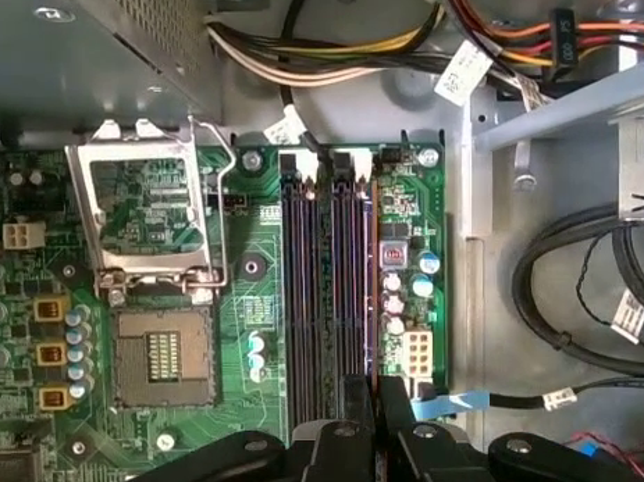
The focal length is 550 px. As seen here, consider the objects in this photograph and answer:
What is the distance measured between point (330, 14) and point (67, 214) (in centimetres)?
13.6

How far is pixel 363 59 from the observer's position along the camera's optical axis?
8.84 inches

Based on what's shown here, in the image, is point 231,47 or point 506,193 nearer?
point 231,47

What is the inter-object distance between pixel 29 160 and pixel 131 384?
10.0 cm

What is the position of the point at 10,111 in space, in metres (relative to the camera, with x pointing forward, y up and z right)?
(0.189, 0.044, -0.106)

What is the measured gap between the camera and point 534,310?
0.788 ft

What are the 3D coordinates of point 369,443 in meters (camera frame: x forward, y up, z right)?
(0.114, -0.042, 0.010)

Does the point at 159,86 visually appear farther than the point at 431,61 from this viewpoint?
No

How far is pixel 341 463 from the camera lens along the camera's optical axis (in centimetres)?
10.1

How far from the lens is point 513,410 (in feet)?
0.813

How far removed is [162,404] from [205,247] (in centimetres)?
7.0

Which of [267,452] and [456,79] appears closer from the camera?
[267,452]

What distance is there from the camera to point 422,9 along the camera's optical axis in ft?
0.760

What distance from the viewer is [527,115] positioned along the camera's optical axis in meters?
0.170

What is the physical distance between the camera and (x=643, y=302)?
0.711ft

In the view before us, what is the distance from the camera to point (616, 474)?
3.81 inches

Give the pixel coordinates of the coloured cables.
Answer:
(501, 36)

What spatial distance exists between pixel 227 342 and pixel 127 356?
41 mm
